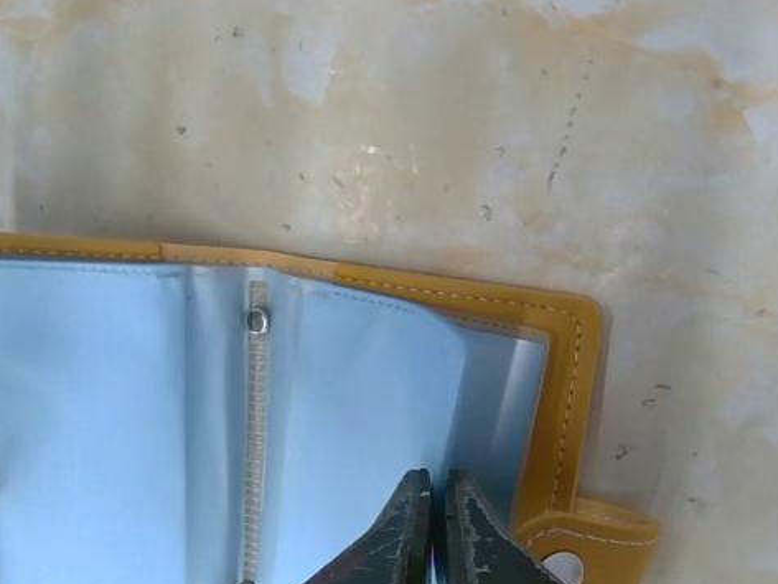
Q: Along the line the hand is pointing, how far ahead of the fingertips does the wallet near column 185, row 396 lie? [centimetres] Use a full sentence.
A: The gripper's remaining advance to be level with the wallet is 2.0 centimetres.
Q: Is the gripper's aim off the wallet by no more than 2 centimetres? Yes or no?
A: no
